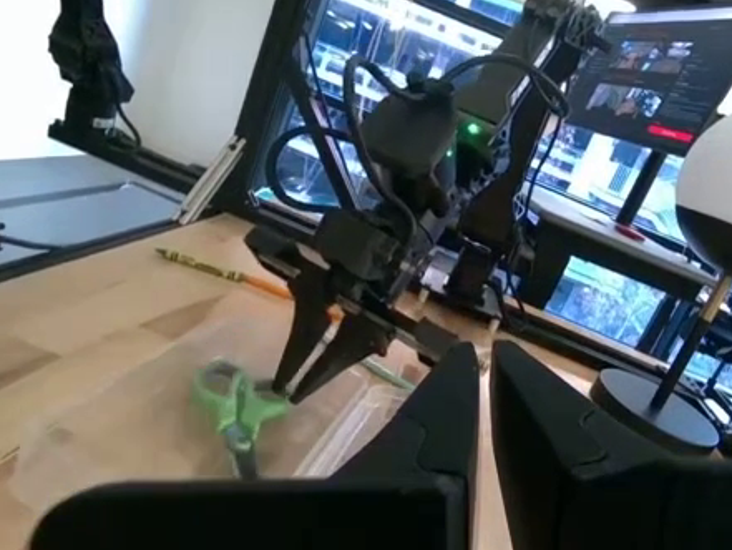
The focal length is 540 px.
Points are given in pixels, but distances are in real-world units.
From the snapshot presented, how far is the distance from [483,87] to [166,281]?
34.1 centimetres

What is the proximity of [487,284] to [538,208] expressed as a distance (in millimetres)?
393

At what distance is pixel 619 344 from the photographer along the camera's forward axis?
0.837 metres

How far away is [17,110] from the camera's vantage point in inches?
112.86

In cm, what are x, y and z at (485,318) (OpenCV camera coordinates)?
(16.8, 6.0, 73.7)

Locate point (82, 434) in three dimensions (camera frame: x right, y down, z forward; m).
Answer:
(-0.161, 0.092, 0.329)

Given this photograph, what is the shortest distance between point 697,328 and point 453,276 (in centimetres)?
31.8

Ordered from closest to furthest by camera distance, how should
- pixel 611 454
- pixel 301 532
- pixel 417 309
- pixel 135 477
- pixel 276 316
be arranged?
pixel 301 532 → pixel 611 454 → pixel 135 477 → pixel 276 316 → pixel 417 309

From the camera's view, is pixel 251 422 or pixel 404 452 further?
pixel 251 422

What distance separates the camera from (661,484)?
0.037 meters

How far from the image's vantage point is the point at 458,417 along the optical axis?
70 mm

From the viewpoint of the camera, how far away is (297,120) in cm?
77.8

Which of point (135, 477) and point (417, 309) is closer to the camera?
point (135, 477)

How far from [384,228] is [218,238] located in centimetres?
35.7

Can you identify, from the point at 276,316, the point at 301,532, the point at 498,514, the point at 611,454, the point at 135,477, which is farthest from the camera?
the point at 276,316

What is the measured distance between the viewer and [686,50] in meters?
1.153

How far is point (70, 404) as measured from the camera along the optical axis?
34.8cm

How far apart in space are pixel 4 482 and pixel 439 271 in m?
0.617

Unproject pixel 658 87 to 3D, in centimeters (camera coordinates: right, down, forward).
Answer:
(69.8, -44.9, 120.6)

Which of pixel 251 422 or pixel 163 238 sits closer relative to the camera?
pixel 251 422

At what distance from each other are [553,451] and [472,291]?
0.708 m

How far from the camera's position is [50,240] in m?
0.519

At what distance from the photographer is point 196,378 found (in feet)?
1.337
